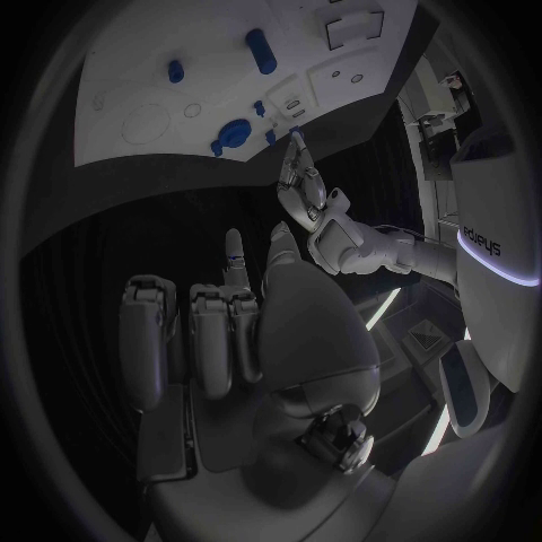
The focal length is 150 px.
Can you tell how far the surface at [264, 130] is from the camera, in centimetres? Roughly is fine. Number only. 27
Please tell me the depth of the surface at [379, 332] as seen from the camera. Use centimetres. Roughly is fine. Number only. 188
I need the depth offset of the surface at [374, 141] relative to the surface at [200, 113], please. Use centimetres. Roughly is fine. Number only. 87
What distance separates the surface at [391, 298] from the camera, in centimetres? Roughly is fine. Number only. 148
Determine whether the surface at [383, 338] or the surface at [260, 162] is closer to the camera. surface at [260, 162]
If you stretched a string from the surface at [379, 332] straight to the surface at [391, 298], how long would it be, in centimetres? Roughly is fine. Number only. 66
